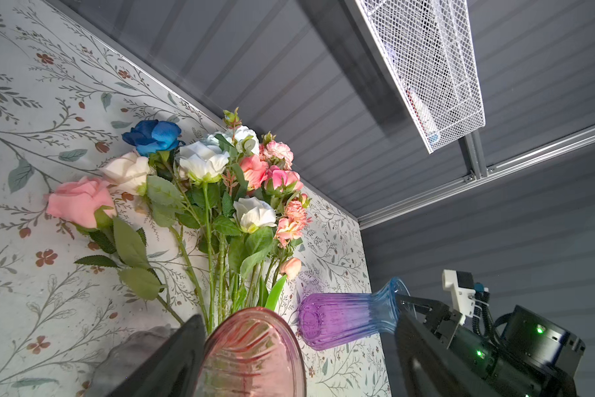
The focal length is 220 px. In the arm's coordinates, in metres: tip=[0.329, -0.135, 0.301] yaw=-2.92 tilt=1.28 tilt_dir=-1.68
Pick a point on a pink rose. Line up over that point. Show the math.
Pink rose: pixel (78, 199)
Spot straight below the gripper: (120, 362)
Error right in the image ≈ -0.095 m
Error up in the image ≈ 0.133 m
Image right, in the arm's axes = (cos(yaw), sin(yaw)) = (cos(-2.92), sin(-2.92)) = (-0.976, -0.220)
Image up, in the arm's axes = (-sin(yaw), cos(yaw)) = (0.220, -0.976)
Move = error right × image right + error up × image up = -0.095 × (-0.976, -0.220) + 0.133 × (0.220, -0.976) = (0.122, -0.109) m
New position = tip + move = (0.329, -0.135) + (0.122, -0.109) = (0.451, -0.244) m
Distance to move = √(0.122² + (-0.109)²) = 0.164 m
Lined up before moving (within 0.02 m)? 0.164 ≥ 0.02, so no
